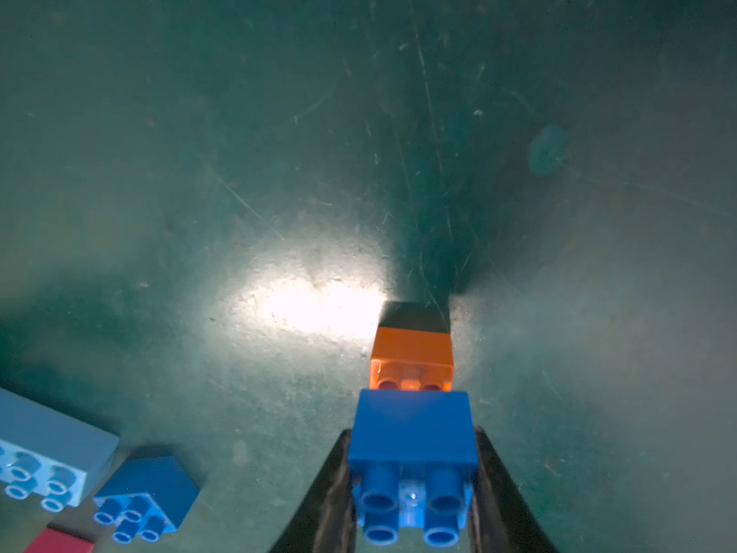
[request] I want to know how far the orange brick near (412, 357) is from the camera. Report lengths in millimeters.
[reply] 116 millimetres
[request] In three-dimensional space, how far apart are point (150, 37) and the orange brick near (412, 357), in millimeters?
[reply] 133 millimetres
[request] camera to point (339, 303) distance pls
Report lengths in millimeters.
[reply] 135 millimetres
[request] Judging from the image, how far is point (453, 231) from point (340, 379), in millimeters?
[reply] 85 millimetres
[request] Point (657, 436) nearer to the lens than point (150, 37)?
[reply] no
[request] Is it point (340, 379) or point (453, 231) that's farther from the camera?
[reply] point (340, 379)
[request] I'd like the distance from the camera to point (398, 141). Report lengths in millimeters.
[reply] 106 millimetres
